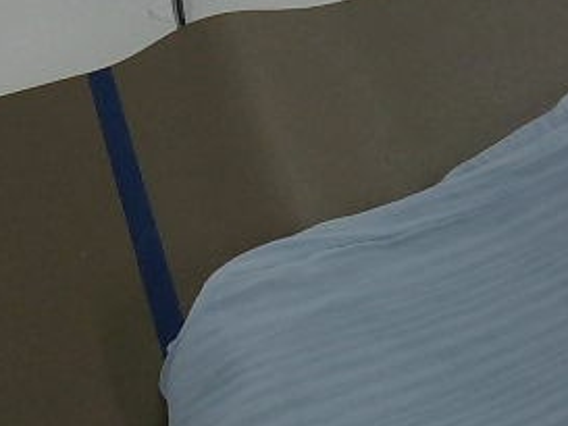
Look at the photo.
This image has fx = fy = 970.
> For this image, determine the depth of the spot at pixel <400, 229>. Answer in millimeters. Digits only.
341
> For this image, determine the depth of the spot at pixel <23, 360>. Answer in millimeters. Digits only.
322
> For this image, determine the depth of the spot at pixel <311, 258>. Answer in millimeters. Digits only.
321
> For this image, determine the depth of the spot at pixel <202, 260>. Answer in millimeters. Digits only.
340
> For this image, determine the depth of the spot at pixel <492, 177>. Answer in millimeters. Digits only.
349
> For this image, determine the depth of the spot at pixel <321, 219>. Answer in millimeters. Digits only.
349
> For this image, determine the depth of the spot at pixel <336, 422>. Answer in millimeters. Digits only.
302
